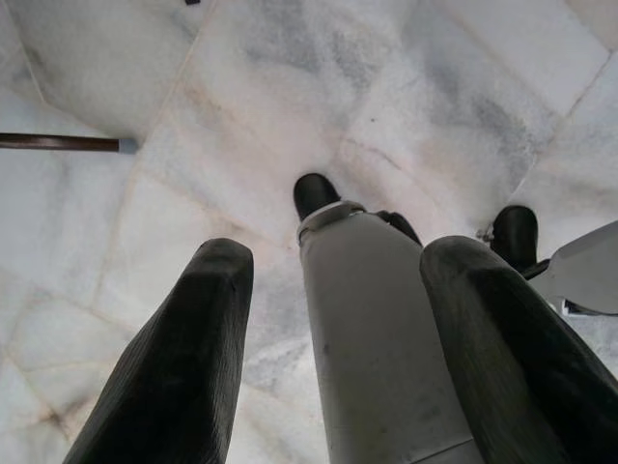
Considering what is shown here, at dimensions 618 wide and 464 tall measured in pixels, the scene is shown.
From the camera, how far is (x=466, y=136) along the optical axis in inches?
24.01

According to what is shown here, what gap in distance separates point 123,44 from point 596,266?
2.251 ft

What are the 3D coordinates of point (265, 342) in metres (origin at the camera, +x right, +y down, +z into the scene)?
(-0.082, 0.187, 0.663)

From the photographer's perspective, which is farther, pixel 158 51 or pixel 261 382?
pixel 261 382

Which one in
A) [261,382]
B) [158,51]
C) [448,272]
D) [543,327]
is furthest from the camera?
[261,382]

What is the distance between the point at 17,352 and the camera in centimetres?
67.9

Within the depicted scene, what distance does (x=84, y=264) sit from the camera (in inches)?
25.68

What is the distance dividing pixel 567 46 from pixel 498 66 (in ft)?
0.349

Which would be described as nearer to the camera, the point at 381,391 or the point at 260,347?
the point at 381,391

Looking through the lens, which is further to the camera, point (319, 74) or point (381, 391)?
point (319, 74)

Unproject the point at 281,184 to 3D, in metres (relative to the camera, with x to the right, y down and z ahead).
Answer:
(-0.051, -0.076, 0.624)

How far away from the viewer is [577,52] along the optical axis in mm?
593

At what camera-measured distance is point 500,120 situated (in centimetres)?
60.6

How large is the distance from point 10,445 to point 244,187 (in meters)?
0.642

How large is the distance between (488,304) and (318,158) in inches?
22.18

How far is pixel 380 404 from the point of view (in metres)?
0.097

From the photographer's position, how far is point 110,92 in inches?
24.07

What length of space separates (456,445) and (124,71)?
2.249ft

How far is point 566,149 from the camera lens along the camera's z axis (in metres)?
0.611

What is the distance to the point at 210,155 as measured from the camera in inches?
24.42

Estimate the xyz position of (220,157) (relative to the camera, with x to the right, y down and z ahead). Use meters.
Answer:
(-0.147, -0.119, 0.620)

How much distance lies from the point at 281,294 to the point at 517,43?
1.757ft

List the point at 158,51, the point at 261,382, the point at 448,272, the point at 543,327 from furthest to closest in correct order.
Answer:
the point at 261,382
the point at 158,51
the point at 448,272
the point at 543,327
